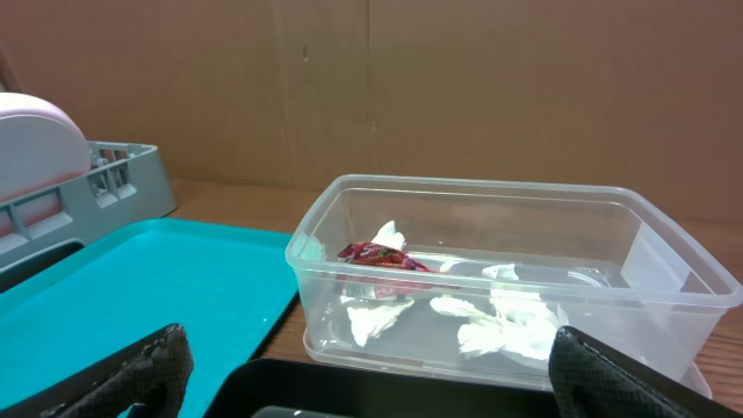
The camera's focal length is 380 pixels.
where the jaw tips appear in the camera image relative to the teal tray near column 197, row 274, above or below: below
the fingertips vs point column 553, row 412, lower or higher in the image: higher
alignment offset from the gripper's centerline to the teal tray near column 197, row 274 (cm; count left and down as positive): (20.5, 18.7)
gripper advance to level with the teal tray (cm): 30.0
